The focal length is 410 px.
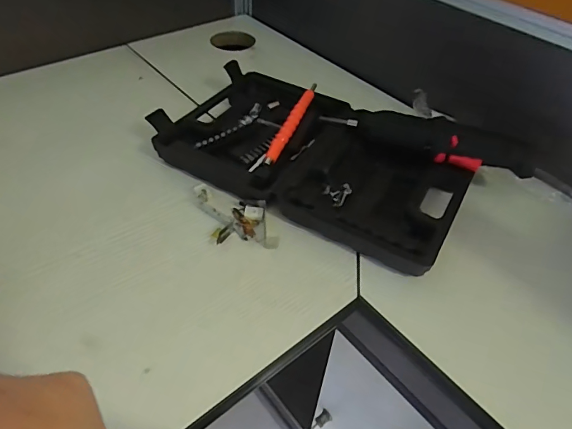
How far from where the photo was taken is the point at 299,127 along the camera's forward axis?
517mm

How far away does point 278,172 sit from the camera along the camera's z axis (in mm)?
467

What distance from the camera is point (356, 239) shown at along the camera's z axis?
0.41 m

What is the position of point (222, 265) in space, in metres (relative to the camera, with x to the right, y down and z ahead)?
(-0.062, 0.049, 0.401)

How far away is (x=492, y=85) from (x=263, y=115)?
13.31 inches

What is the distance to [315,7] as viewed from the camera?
747 mm

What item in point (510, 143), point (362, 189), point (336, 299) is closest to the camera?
point (336, 299)

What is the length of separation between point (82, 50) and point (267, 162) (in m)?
0.43

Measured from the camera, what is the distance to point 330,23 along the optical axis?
0.74 m

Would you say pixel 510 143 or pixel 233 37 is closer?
pixel 510 143

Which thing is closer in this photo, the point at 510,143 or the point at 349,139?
the point at 349,139

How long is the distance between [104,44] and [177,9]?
145mm

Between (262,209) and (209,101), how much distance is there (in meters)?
0.20

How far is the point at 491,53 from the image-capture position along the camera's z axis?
0.59 m

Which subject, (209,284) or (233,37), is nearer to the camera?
(209,284)

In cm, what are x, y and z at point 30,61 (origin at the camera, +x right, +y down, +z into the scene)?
(-39.5, -23.7, 64.1)

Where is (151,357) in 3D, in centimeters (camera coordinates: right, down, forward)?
(-10.9, 11.6, 33.6)

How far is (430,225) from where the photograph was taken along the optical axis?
1.342 ft

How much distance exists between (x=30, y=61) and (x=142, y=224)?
15.93 inches

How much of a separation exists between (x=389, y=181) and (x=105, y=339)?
12.82 inches

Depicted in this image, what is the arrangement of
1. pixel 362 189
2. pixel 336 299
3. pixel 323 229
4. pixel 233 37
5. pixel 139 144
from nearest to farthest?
pixel 336 299, pixel 323 229, pixel 362 189, pixel 139 144, pixel 233 37

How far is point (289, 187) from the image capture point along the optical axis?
438 millimetres

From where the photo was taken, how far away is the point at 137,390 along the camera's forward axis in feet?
1.03
